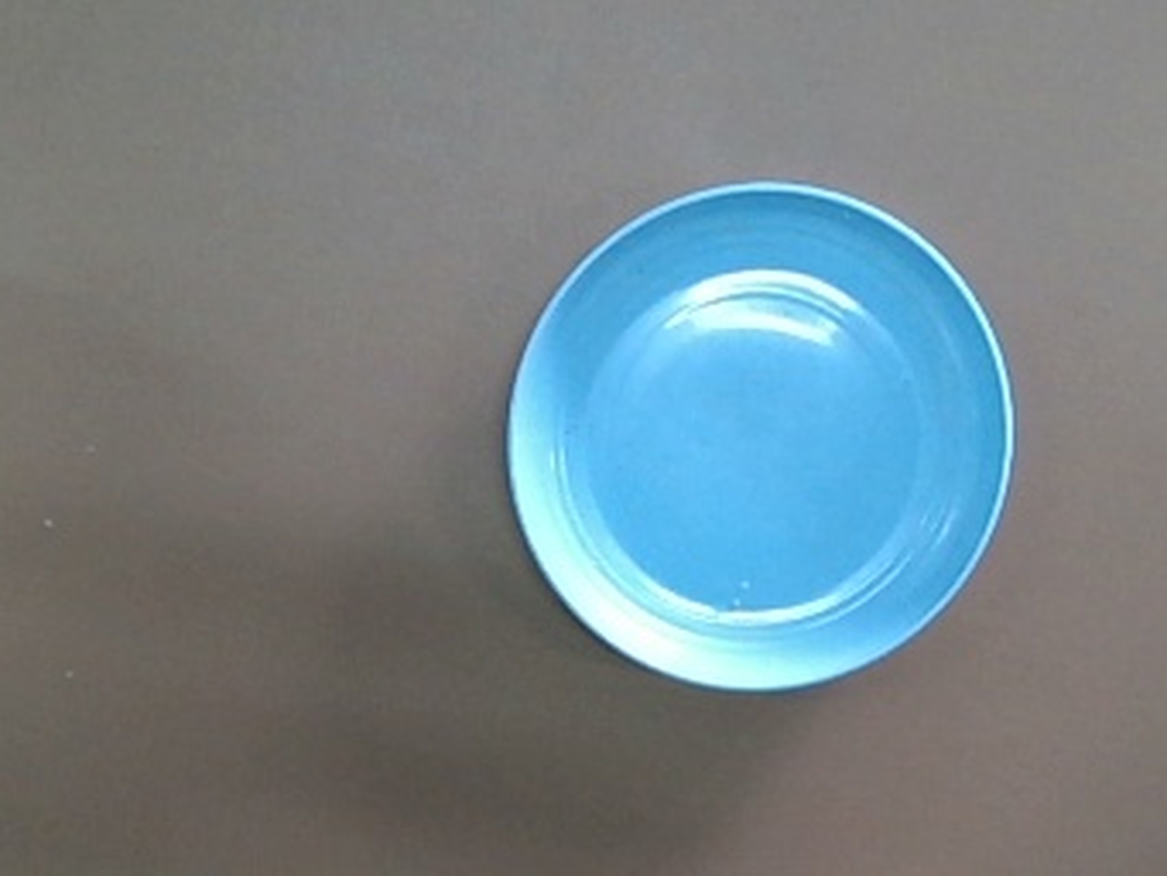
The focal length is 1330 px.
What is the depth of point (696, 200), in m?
0.501
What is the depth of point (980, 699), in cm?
57.3
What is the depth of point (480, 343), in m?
0.530
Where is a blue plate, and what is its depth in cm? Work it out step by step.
Location: (764, 395)
Edge pixels: (761, 186), (761, 689)
Apparent size = 689 − 186 = 503 px
True size ≈ 19.7 cm
Depth = focal length × true size ÷ apparent size = 1330 × 19.7 ÷ 503 = 52.1 cm
